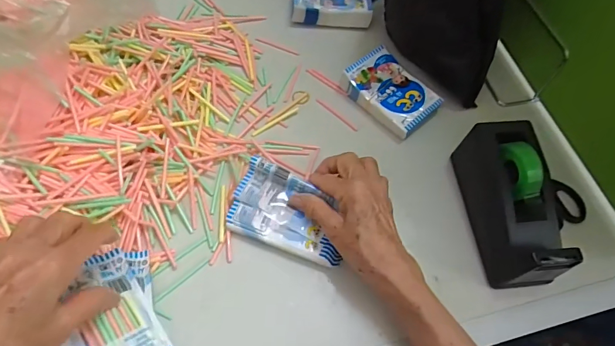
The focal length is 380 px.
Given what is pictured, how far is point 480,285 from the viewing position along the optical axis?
377 mm

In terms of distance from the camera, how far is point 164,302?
348 mm

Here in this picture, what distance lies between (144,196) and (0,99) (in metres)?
0.162

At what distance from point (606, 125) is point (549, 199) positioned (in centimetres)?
44.6

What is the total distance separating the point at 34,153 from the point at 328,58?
1.136 ft

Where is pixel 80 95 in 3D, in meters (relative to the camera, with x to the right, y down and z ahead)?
(-0.233, -0.079, 0.395)

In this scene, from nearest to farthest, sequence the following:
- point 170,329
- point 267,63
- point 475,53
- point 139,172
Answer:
point 170,329
point 139,172
point 475,53
point 267,63

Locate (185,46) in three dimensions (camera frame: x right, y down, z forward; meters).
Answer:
(-0.149, -0.154, 0.467)

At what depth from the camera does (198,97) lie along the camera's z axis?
1.465 feet

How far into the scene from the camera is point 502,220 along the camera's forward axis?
35.4cm

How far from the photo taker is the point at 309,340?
1.153ft

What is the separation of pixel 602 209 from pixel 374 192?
0.259 m

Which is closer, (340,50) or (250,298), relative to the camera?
(250,298)

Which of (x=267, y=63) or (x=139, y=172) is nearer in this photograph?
(x=139, y=172)

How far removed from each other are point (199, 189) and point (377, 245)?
19.6cm

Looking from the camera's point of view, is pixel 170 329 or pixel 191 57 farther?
pixel 191 57

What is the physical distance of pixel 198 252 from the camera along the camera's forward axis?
0.373 meters

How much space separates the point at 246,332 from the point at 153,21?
37.3 cm

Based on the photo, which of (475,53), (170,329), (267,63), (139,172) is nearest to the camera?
(170,329)

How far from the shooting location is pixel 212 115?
1.460 ft

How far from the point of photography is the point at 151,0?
0.483 metres

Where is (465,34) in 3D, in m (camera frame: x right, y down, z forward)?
(0.179, -0.156, 0.433)

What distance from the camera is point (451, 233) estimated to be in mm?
421
